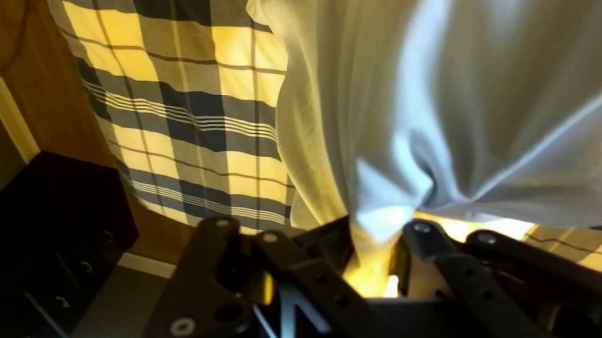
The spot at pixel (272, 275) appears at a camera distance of 0.10 m.
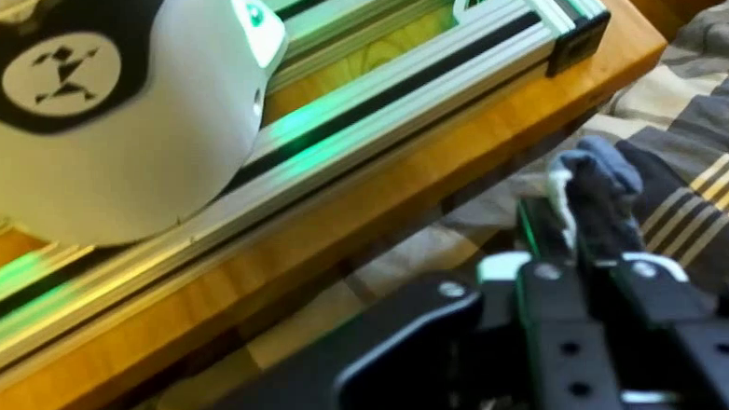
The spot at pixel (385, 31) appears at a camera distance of 0.41 m.
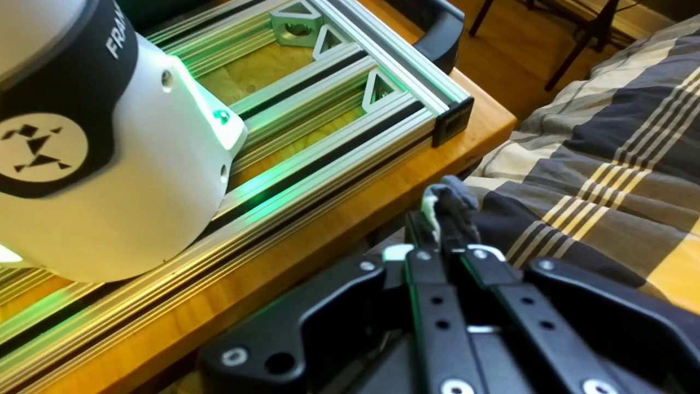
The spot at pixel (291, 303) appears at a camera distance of 0.10 m.
